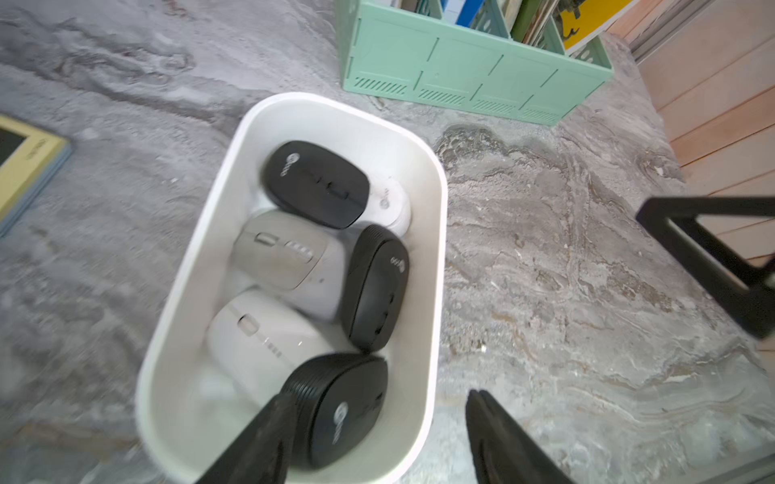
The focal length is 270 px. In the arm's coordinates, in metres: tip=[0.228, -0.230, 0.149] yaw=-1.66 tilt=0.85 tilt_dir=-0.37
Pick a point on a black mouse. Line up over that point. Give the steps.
Black mouse: pixel (348, 402)
Spot straight below the gripper: (341, 379)
Gap right in the picture ≈ 0.005 m
Gap up in the picture ≈ -0.013 m
Picture right, in the arm's axes = (cos(yaw), sin(yaw)) = (cos(-1.66), sin(-1.66)) = (-0.089, -0.996)
Picture up, in the arm's axes = (-sin(yaw), cos(yaw)) = (0.996, -0.089)
Move = gap right × picture right + gap up × picture up = 0.005 × (-0.089, -0.996) + (-0.013) × (0.996, -0.089) = (-0.013, -0.004) m
New position = tip + move = (0.228, -0.230) + (-0.013, -0.004) = (0.215, -0.234) m
Length of the move = √((-0.013)² + (-0.004)²) = 0.014 m
Lined up before the move (within 0.02 m)? 0.014 < 0.02, so yes
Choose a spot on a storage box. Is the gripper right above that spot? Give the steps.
Storage box: pixel (438, 251)
Spot straight below the gripper: (341, 379)
Gap right in the picture ≈ 0.070 m
Gap up in the picture ≈ 0.083 m
Picture right, in the arm's axes = (cos(yaw), sin(yaw)) = (cos(-1.66), sin(-1.66)) = (-0.089, -0.996)
Picture up, in the arm's axes = (-sin(yaw), cos(yaw)) = (0.996, -0.089)
Move = gap right × picture right + gap up × picture up = 0.070 × (-0.089, -0.996) + 0.083 × (0.996, -0.089) = (0.076, -0.077) m
New position = tip + move = (0.228, -0.230) + (0.076, -0.077) = (0.304, -0.307) m
Length of the move = √(0.076² + (-0.077)²) = 0.108 m
Lined up (within 0.02 m)? 0.108 ≥ 0.02, so no
